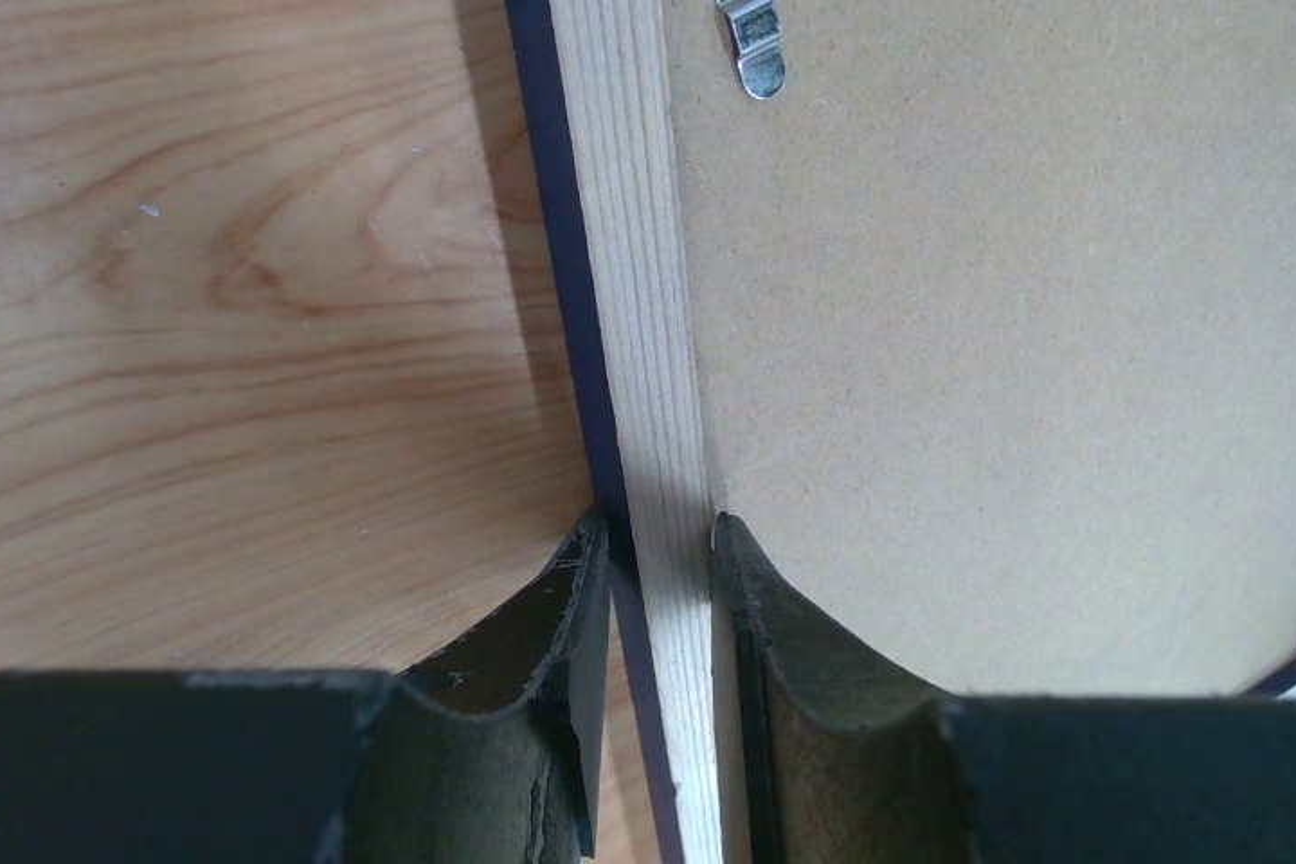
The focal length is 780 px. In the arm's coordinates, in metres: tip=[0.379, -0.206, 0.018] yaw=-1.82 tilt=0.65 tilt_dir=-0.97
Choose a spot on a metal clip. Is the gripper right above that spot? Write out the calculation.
Metal clip: at (755, 45)
Going straight down, the gripper lands at: (663, 530)
Error right in the picture ~ 0.015 m
Error up in the picture ~ 0.084 m
Picture right, in the arm's axes = (cos(yaw), sin(yaw)) = (cos(-1.82), sin(-1.82)) = (-0.247, -0.969)
Picture up, in the arm's axes = (-sin(yaw), cos(yaw)) = (0.969, -0.247)
Move = error right * picture right + error up * picture up = 0.015 * (-0.247, -0.969) + 0.084 * (0.969, -0.247) = (0.078, -0.035) m
Target = tip + move = (0.379, -0.206) + (0.078, -0.035) = (0.457, -0.241) m
Distance to move = sqrt(0.078**2 + (-0.035)**2) = 0.085 m
Lined up (within 0.02 m)? 0.085 >= 0.02, so no
